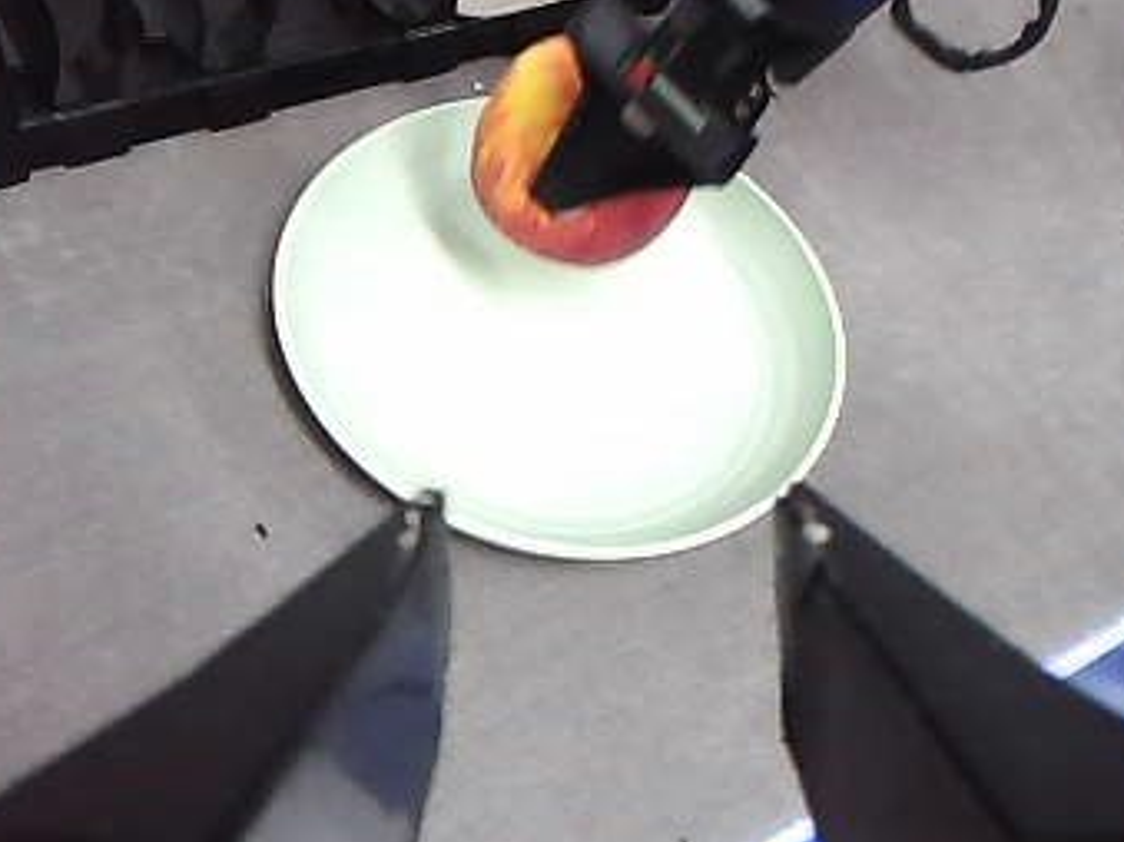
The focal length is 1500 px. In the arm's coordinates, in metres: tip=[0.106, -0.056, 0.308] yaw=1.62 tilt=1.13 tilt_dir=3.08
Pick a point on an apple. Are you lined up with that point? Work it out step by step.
Apple: at (525, 137)
Spot straight below the gripper: below the image
Gap right in the image ≈ 0.019 m
Gap up in the image ≈ 0.279 m
Image right, in the arm's axes = (cos(yaw), sin(yaw)) = (cos(1.62), sin(1.62)) = (-0.049, 0.999)
Image up, in the arm's axes = (-sin(yaw), cos(yaw)) = (-0.999, -0.049)
Move = gap right × image right + gap up × image up = 0.019 × (-0.049, 0.999) + 0.279 × (-0.999, -0.049) = (-0.280, 0.005) m
Goal = tip + move = (0.106, -0.056) + (-0.280, 0.005) = (-0.174, -0.051) m
Distance to move = √((-0.280)² + 0.005²) = 0.280 m
Lined up (within 0.02 m)? 0.280 ≥ 0.02, so no
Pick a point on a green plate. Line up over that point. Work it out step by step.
Green plate: at (396, 349)
Spot straight below the gripper: below the image
Gap right in the image ≈ -0.010 m
Gap up in the image ≈ 0.256 m
Image right, in the arm's axes = (cos(yaw), sin(yaw)) = (cos(1.62), sin(1.62)) = (-0.049, 0.999)
Image up, in the arm's axes = (-sin(yaw), cos(yaw)) = (-0.999, -0.049)
Move = gap right × image right + gap up × image up = -0.010 × (-0.049, 0.999) + 0.256 × (-0.999, -0.049) = (-0.255, -0.023) m
Goal = tip + move = (0.106, -0.056) + (-0.255, -0.023) = (-0.149, -0.079) m
Distance to move = √((-0.255)² + (-0.023)²) = 0.256 m
Lined up already (within 0.02 m)? 0.256 ≥ 0.02, so no
